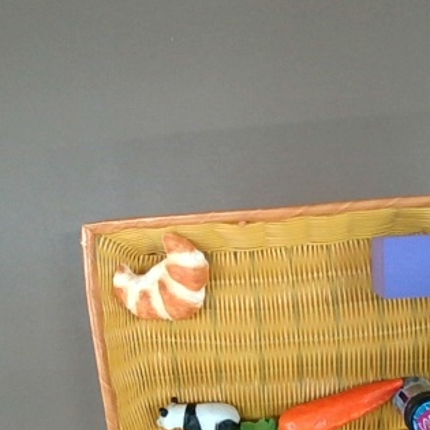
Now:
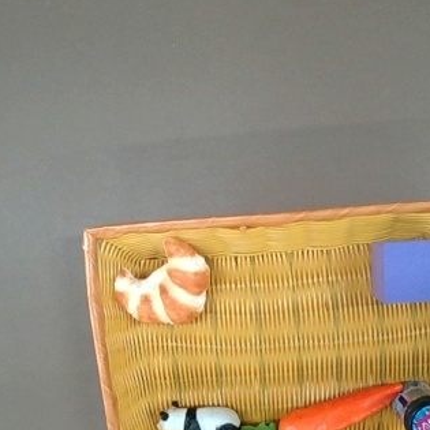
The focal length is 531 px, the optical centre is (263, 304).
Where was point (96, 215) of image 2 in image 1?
[94, 210]
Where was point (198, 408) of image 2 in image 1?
[198, 404]
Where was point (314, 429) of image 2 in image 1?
[314, 425]
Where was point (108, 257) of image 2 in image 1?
[107, 252]
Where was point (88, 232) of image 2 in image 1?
[86, 228]
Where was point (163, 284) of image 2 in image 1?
[162, 280]
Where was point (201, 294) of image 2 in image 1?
[200, 289]
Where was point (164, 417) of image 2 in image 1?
[163, 413]
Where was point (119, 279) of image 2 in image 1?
[118, 274]
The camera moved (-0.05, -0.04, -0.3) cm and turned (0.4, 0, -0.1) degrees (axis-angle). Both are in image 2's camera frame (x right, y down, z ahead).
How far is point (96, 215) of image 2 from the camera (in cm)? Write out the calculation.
Same point in image 1: (94, 210)
Lens distortion: small
Without the rotation = (94, 210) rotated by (-0.4, 0, 0.1) degrees = (94, 214)
Disparity in x = 94 − 96 = -2 px, too small to triangulate
Estimated depth ≈ 59.3 cm
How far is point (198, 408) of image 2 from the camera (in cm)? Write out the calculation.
Same point in image 1: (198, 404)
Lens distortion: small
Without the rotation = (198, 404) rotated by (-0.4, 0, 0.1) degrees = (198, 408)
Disparity in x = 198 − 198 = 0 px, too small to triangulate
Estimated depth ≈ 58.2 cm
